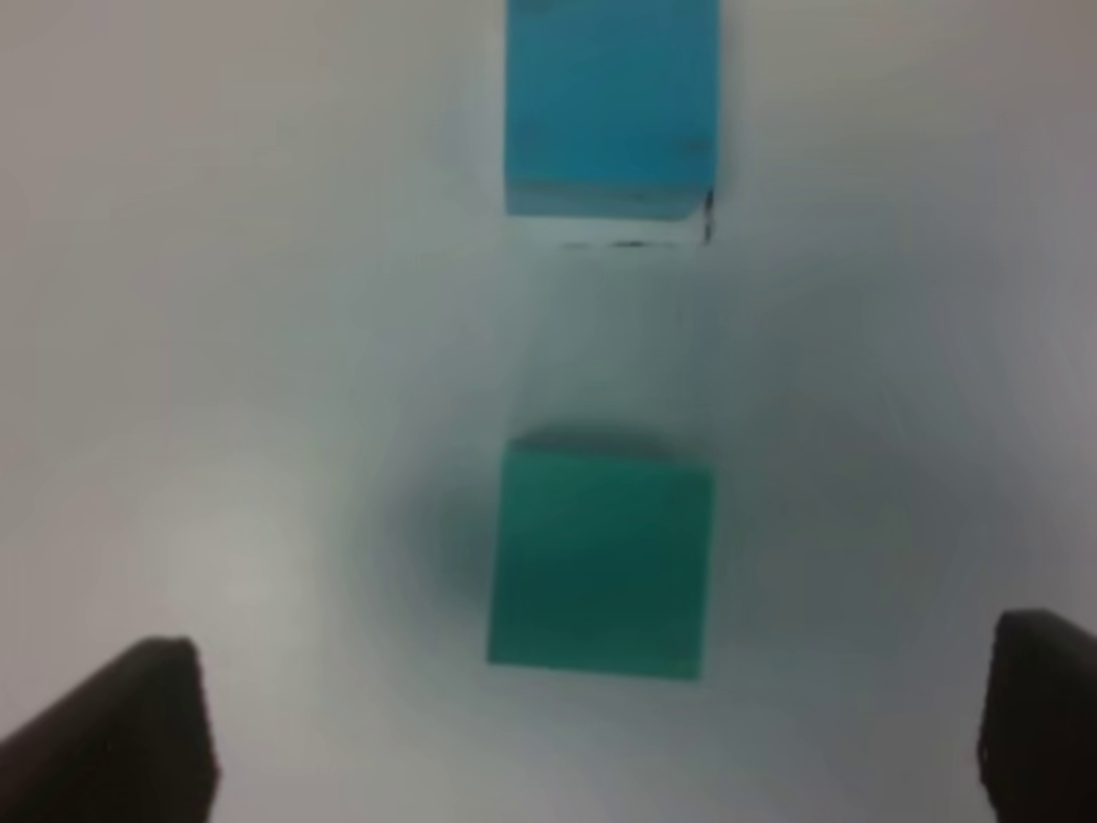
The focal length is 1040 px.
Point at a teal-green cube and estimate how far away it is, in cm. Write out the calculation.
Position in the image: (600, 563)
Edges: (498, 549), (708, 567)
Apparent size = √((708 − 498)² + (567 − 549)²) = 211 px
Real size ≈ 4.0 cm
Distance = focal length × real size / apparent size = 1040 × 4.0 / 211 = 19.7 cm
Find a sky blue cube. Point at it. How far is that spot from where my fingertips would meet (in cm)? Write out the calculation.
Where the fingertips would meet: at (573, 673), depth ≈ 12.0 cm
Sky blue cube: at (612, 103), depth ≈ 19.6 cm
Forward = object depth − fingertip depth = 19.6 − 12.0 = 7.6 cm
Right of the fingertips ≈ 0.9 cm
Down from the fingertips ≈ -8.8 cm
Distance = √(forward² + right² + down²) = √(7.6² + 0.9² + (-8.8)²) = 11.7 cm
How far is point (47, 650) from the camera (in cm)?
22.4
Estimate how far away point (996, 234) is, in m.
0.237
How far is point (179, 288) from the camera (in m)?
0.229
